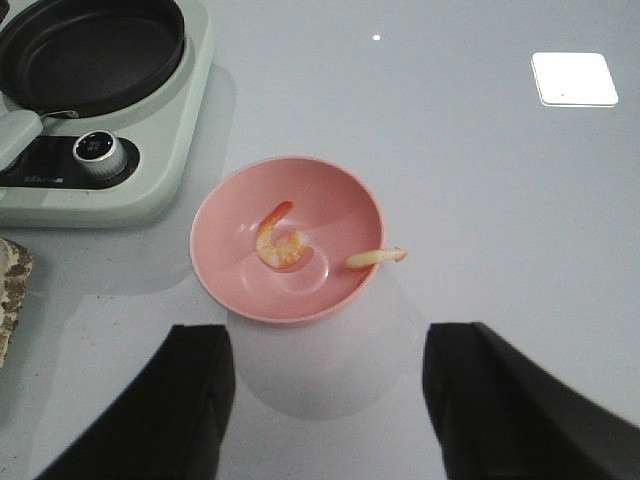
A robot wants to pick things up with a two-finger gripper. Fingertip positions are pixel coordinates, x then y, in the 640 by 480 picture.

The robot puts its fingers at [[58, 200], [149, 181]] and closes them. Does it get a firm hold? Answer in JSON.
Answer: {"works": false, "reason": "misses"}

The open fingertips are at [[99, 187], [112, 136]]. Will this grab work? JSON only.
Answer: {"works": true}

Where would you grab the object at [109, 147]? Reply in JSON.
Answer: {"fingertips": [[69, 177], [137, 144]]}

